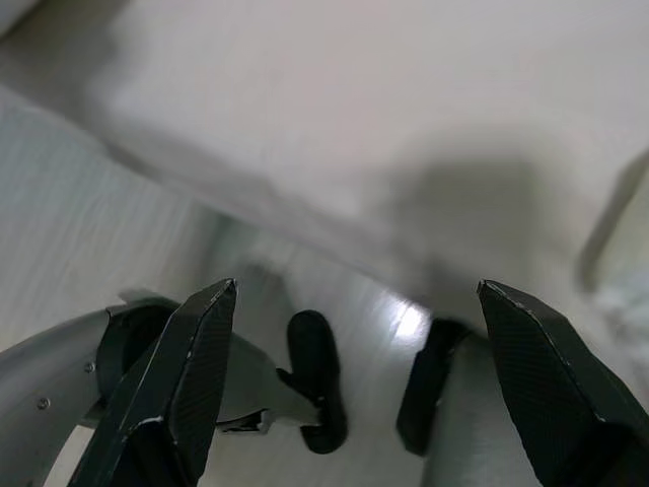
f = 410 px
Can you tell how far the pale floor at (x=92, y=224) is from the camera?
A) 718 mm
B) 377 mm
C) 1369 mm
A
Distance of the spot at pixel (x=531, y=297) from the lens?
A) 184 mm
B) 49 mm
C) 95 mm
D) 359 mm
C
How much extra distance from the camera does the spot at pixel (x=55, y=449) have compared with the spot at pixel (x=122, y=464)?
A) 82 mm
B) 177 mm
B
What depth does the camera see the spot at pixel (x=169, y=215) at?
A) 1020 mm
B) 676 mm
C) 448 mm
B
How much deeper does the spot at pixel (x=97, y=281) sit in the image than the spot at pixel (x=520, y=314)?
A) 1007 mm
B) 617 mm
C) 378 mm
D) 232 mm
B
